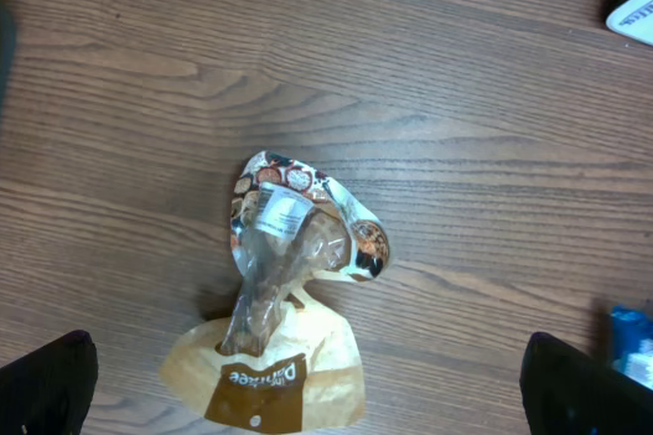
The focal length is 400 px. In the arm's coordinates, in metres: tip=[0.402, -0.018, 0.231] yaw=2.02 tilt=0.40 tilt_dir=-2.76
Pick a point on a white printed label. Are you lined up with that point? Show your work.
White printed label: at (283, 207)
Where the gripper would land: (293, 245)
Error right in the image ≈ -0.008 m
Error up in the image ≈ 0.026 m
Image right, in the arm's axes = (cos(yaw), sin(yaw)) = (cos(2.02), sin(2.02)) = (-0.434, 0.901)
Image up, in the arm's axes = (-sin(yaw), cos(yaw)) = (-0.901, -0.434)
Move = error right * image right + error up * image up = -0.008 * (-0.434, 0.901) + 0.026 * (-0.901, -0.434) = (-0.020, -0.018) m
New position = tip + move = (0.402, -0.018) + (-0.020, -0.018) = (0.382, -0.036) m
Distance to move = sqrt((-0.020)^2 + (-0.018)^2) = 0.027 m
Lined up (within 0.02 m)? 0.027 >= 0.02, so no
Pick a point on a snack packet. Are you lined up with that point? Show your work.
Snack packet: at (260, 368)
Where the gripper would land: (293, 245)
Error right in the image ≈ -0.022 m
Error up in the image ≈ -0.089 m
Image right, in the arm's axes = (cos(yaw), sin(yaw)) = (cos(2.02), sin(2.02)) = (-0.434, 0.901)
Image up, in the arm's axes = (-sin(yaw), cos(yaw)) = (-0.901, -0.434)
Move = error right * image right + error up * image up = -0.022 * (-0.434, 0.901) + (-0.089) * (-0.901, -0.434) = (0.090, 0.019) m
New position = tip + move = (0.402, -0.018) + (0.090, 0.019) = (0.492, 0.001) m
Distance to move = sqrt(0.090^2 + 0.019^2) = 0.092 m
Lined up (within 0.02 m)? 0.092 >= 0.02, so no
